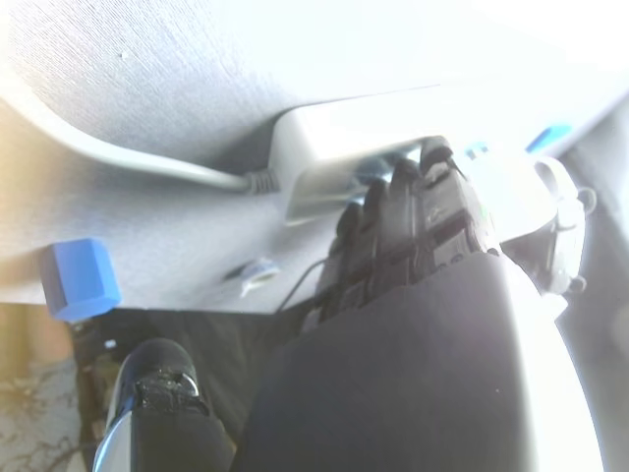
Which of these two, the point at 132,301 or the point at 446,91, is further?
the point at 132,301

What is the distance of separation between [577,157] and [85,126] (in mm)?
742

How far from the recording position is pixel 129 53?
0.094m

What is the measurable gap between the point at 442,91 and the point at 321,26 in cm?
9.8

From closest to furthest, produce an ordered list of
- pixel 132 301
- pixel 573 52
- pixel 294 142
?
1. pixel 294 142
2. pixel 573 52
3. pixel 132 301

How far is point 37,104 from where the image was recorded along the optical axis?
9.0 centimetres

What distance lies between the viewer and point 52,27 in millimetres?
78

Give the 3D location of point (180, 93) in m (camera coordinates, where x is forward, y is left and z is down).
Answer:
(0.116, 0.056, -0.057)

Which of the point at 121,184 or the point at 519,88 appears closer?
the point at 121,184

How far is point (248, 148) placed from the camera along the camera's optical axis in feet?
0.541

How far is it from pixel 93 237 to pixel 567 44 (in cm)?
32.0

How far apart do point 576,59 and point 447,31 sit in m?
0.166

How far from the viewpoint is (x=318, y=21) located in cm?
11.2

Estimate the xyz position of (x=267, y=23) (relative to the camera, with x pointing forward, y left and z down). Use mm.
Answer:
(105, 22, -74)

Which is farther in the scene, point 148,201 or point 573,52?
point 573,52

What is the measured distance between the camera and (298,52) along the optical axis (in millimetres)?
121

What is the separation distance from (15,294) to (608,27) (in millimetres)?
427

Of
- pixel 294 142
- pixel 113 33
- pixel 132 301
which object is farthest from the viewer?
pixel 132 301

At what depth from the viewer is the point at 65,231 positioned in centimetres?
16.3

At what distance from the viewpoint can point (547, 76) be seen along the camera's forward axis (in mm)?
244

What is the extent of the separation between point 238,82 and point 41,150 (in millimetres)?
74

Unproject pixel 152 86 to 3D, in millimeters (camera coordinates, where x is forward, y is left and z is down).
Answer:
(108, 62, -56)

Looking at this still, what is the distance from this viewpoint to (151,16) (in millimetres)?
87
